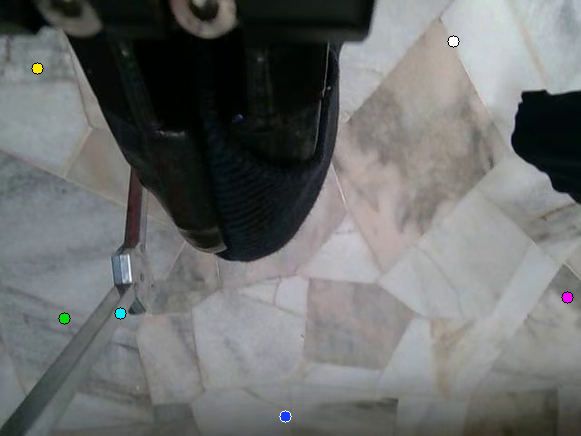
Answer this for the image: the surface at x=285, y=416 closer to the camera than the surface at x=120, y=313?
no
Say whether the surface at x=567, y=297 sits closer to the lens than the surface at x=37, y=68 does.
no
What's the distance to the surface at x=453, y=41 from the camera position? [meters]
0.677 m
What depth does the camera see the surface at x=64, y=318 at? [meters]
0.827 m
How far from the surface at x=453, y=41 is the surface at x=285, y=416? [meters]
0.995 m
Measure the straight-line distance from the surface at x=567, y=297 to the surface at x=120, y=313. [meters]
1.090 m
